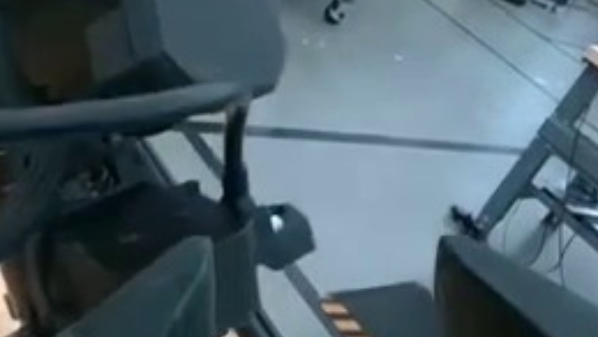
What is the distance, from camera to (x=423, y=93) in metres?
4.012

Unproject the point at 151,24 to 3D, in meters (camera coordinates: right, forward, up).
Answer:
(-0.038, 0.189, 0.037)

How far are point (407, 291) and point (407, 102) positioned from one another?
5.198ft

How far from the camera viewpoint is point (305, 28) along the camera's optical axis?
397.9 centimetres

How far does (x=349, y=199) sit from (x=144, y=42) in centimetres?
251.6

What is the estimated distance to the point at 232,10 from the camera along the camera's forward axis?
21.3 cm

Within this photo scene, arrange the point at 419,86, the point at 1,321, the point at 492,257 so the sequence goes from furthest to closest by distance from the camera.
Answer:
the point at 419,86 → the point at 1,321 → the point at 492,257

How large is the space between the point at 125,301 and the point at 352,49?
4041 millimetres

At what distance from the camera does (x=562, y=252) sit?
3000 millimetres

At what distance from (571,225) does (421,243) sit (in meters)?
0.600

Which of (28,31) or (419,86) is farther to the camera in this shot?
(419,86)

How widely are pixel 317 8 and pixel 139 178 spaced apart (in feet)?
13.880

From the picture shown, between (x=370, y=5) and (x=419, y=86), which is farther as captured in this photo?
(x=370, y=5)

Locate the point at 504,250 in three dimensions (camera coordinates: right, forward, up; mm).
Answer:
(773, 2909, -308)

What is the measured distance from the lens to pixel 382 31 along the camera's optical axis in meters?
4.604

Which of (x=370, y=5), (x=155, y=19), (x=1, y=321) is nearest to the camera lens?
(x=155, y=19)

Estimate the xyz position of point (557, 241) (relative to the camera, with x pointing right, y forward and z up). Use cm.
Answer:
(101.2, 303.2, -28.4)

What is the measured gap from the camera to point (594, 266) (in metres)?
2.986

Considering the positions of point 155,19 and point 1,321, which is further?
point 1,321

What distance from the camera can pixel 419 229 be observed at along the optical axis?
276.1 centimetres

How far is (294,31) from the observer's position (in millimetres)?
3894

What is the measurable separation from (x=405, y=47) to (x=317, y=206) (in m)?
2.280

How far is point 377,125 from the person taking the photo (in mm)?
3371
